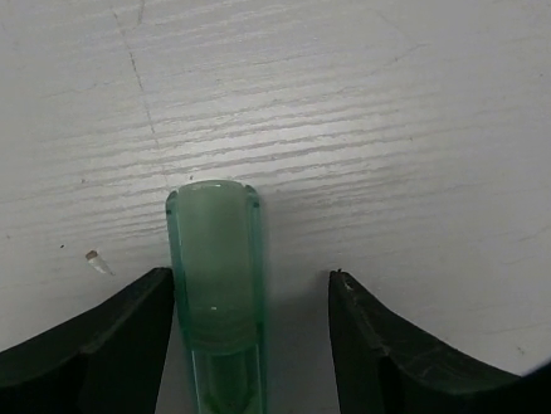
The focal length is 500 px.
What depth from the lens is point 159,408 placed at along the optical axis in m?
0.152

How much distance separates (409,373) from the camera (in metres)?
0.072

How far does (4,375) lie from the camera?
0.226 feet

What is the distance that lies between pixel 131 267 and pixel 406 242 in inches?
3.40

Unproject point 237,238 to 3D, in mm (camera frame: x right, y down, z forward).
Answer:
(-11, 9, 138)

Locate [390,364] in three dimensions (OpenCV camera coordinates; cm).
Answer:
(1.8, 2.5, 7.8)

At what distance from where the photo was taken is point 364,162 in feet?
0.507

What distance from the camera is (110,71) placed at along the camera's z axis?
15.2 centimetres

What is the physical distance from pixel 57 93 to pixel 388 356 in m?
0.126

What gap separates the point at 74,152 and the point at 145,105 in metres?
0.026

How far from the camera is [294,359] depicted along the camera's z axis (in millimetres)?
154

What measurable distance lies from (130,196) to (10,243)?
0.131 feet

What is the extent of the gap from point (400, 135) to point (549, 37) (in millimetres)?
56

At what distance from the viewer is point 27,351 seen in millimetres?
83

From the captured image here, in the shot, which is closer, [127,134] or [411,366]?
[411,366]

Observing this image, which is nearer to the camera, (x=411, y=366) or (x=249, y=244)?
(x=411, y=366)

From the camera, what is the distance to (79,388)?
76 millimetres

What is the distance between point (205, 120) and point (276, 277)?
0.053 m

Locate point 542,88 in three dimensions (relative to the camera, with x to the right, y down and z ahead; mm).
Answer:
(84, -37, 157)

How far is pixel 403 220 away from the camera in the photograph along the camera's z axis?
155 millimetres
